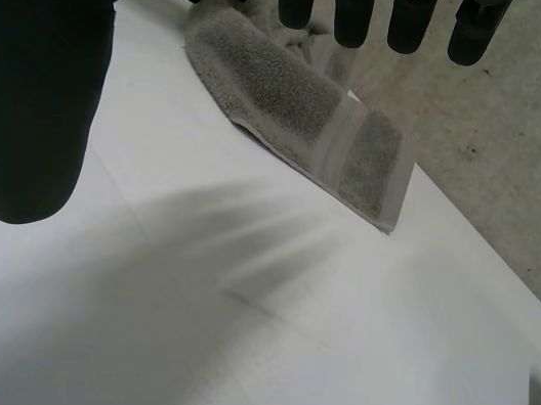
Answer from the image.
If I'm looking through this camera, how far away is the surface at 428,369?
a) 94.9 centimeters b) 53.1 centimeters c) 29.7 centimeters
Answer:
c
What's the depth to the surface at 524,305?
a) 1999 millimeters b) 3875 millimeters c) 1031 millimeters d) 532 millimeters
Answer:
d
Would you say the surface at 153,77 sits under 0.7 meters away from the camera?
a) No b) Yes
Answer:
b
